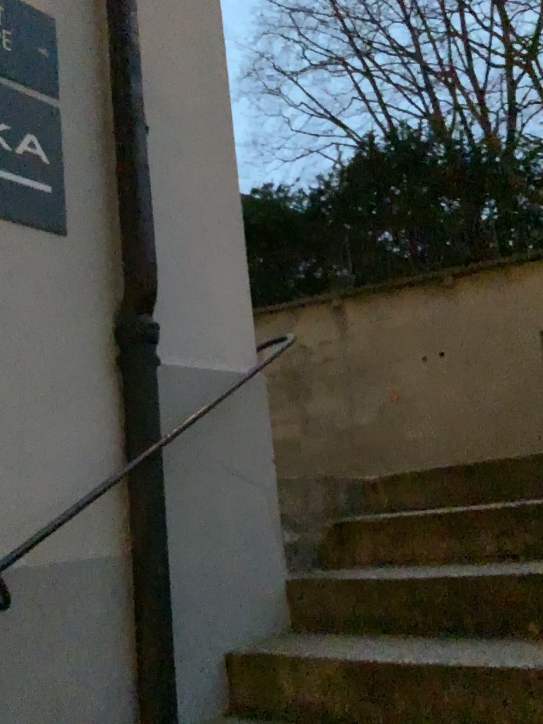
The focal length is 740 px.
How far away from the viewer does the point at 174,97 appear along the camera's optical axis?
2641 mm

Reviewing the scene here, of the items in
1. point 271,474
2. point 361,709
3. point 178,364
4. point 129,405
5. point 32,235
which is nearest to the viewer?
point 361,709

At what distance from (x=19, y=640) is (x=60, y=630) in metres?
0.13

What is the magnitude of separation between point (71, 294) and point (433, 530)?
4.76 ft

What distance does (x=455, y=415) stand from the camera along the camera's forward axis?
2824mm

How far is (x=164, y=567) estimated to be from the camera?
6.85ft

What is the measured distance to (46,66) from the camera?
221cm

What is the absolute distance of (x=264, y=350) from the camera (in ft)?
9.03

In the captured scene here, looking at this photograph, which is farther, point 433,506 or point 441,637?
point 433,506

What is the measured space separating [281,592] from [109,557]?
69cm

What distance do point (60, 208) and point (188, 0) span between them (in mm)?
1189

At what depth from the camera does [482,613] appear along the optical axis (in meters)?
2.02

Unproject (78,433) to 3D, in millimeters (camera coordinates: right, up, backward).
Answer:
(-532, -196, -2025)

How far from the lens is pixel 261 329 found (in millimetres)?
2874

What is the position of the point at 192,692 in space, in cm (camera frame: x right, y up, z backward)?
(-23, -95, -211)

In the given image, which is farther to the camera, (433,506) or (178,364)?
(433,506)

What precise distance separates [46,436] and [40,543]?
0.91ft

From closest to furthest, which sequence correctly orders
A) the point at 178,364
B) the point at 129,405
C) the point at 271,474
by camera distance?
the point at 129,405 → the point at 178,364 → the point at 271,474

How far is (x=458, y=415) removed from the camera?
2.82 metres

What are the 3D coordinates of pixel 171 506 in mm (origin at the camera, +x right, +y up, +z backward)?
(-299, -430, -2202)

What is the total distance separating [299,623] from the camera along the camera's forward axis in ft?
7.92

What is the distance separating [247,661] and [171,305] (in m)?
1.11

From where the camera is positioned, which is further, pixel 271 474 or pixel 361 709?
pixel 271 474
